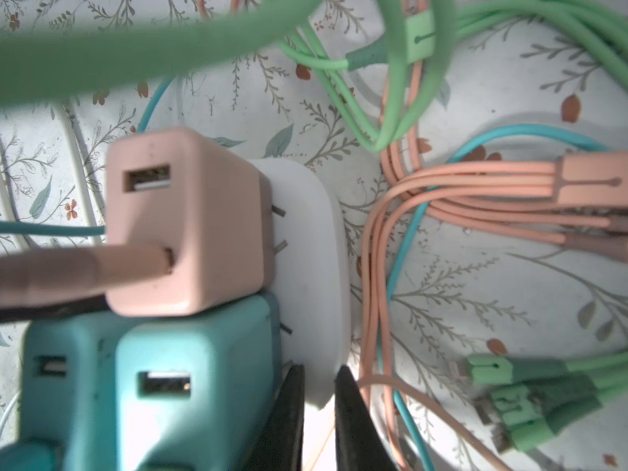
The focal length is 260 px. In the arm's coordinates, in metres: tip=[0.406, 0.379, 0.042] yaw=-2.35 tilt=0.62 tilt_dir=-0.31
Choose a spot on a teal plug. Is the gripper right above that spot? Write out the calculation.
Teal plug: pixel (68, 347)
Where the gripper would land: (317, 380)
Gap right in the image: about -0.046 m
Gap up in the image: about 0.022 m
Image right, in the arm's axes = (cos(yaw), sin(yaw)) = (cos(-2.35), sin(-2.35)) = (-0.703, -0.711)
Image up, in the arm's axes = (-sin(yaw), cos(yaw)) = (0.711, -0.703)
Move = gap right * image right + gap up * image up = -0.046 * (-0.703, -0.711) + 0.022 * (0.711, -0.703) = (0.048, 0.017) m
Target = tip + move = (0.406, 0.379) + (0.048, 0.017) = (0.454, 0.396) m
Length of the move = sqrt(0.048^2 + 0.017^2) = 0.051 m
Lined up (within 0.02 m)? 0.051 >= 0.02, so no
